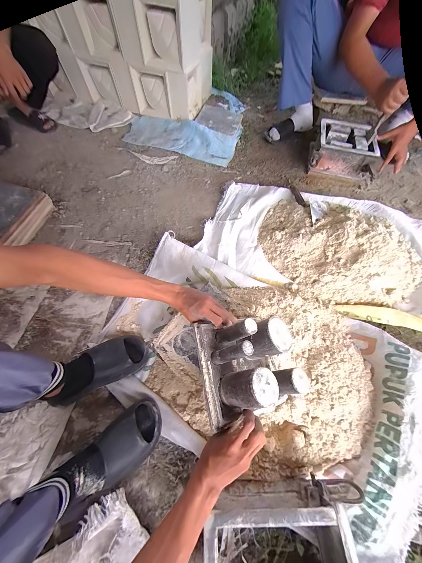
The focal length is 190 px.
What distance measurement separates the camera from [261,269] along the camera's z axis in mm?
657

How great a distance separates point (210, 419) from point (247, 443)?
0.07 metres

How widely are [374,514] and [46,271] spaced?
2.397 feet

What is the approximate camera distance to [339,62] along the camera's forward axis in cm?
84.2

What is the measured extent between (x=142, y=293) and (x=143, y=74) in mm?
1229

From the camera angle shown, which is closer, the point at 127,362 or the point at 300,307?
the point at 127,362

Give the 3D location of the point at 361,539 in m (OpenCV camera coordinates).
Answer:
(0.285, 0.488, 0.358)

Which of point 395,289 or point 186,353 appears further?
point 395,289

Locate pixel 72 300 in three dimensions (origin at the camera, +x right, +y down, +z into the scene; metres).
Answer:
(-0.445, 0.062, 0.608)

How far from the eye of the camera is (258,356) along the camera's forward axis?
41.4 cm

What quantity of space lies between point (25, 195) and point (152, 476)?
0.94m

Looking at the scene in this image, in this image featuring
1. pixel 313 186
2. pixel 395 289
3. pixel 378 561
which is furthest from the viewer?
pixel 313 186

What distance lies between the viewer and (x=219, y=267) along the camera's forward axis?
61.4 cm

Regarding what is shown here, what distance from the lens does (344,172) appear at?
86.8 cm

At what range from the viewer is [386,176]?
0.90 metres

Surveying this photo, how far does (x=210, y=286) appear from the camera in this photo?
56.3 centimetres

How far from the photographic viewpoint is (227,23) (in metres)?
1.31

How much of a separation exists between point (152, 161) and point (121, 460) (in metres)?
1.08

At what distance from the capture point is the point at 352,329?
0.55 metres

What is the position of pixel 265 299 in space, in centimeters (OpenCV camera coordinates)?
(16.1, 5.4, 56.3)

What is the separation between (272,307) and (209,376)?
0.28 meters

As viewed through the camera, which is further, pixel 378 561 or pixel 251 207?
pixel 251 207

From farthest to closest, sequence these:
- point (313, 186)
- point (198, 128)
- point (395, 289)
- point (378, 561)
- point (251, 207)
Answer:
point (198, 128) → point (313, 186) → point (251, 207) → point (395, 289) → point (378, 561)
